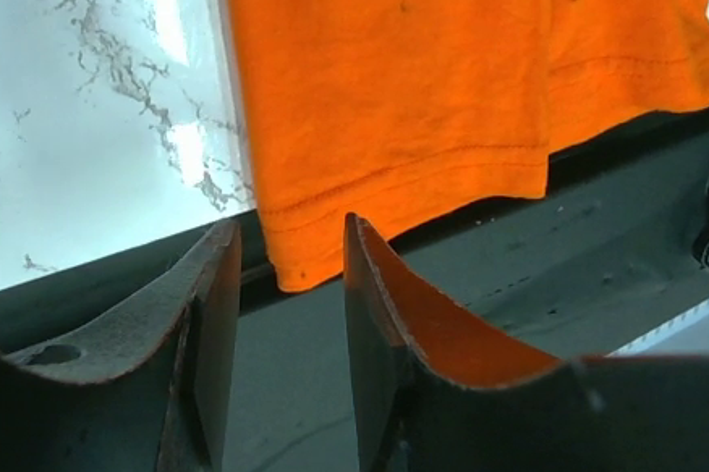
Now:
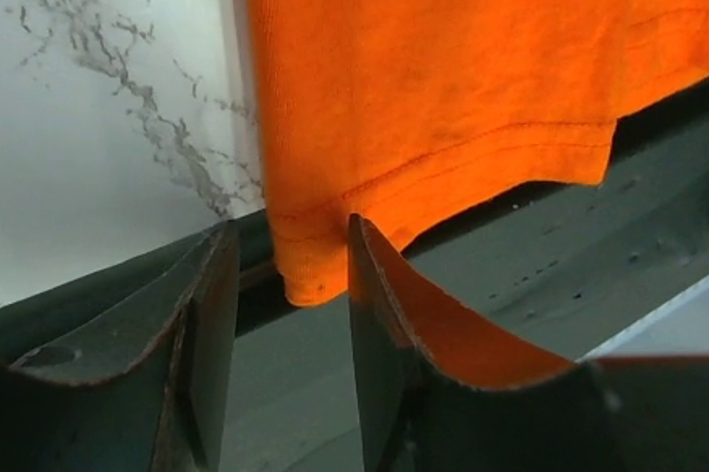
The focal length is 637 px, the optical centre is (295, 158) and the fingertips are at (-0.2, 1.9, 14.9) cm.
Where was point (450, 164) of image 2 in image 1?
[409, 177]
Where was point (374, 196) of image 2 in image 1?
[343, 200]
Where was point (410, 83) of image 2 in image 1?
[365, 110]
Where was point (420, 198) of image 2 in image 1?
[385, 205]
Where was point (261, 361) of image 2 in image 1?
[259, 342]
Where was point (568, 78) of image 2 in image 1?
[502, 108]
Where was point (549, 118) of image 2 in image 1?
[491, 142]
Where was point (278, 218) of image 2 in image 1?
[265, 214]
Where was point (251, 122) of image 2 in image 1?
[242, 137]
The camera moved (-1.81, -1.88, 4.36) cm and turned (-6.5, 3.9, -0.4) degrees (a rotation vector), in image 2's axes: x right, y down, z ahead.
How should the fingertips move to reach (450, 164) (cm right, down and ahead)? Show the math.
Match in image 1: (409, 177)
Lens distortion: small
Without the rotation = (409, 177) rotated by (6.5, -3.9, 0.4) degrees = (365, 105)
Shift in x = 365 - 450 = -85 px
Pixels from centre = 365 - 295 = 70 px
Depth = (focal length * move right - pixels from centre * move ahead) / shift = (637 * (-1.81) - 70 * 4.36) / (-85) = (-1152.97 - 305.2) / (-85) = -1458.17 / (-85) = 17.2 cm
Right of the camera = (x - centre x) * depth / focal length = (450 - 295) * 17.2 / 637 = 4.2 cm
Down from the camera = (y - centre y) * depth / focal length = (164 - 158) * 17.2 / 637 = 0.2 cm
Offset = (right, down, depth) - fingertips = (4.2, 0.2, 17.2) - (-0.2, 1.9, 14.9) = (4.4, -1.7, 2.3) cm
Would the fingertips close on that exact spot? no
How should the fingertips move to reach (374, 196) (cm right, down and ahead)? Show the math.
Match in image 1: (343, 200)
Lens distortion: small
Without the rotation = (343, 200) rotated by (6.5, -3.9, 0.4) degrees = (299, 128)
Shift in x = 299 - 374 = -75 px
Pixels from centre = 299 - 295 = 4 px
Depth = (focal length * move right - pixels from centre * move ahead) / shift = (637 * (-1.81) - 4 * 4.36) / (-75) = (-1152.97 - 17.44) / (-75) = -1170.41 / (-75) = 15.6 cm
Right of the camera = (x - centre x) * depth / focal length = (374 - 295) * 15.6 / 637 = 1.9 cm
Down from the camera = (y - centre y) * depth / focal length = (196 - 158) * 15.6 / 637 = 0.9 cm
Offset = (right, down, depth) - fingertips = (1.9, 0.9, 15.6) - (-0.2, 1.9, 14.9) = (2.1, -1.0, 0.7) cm
Would the fingertips close on that exact spot? maybe
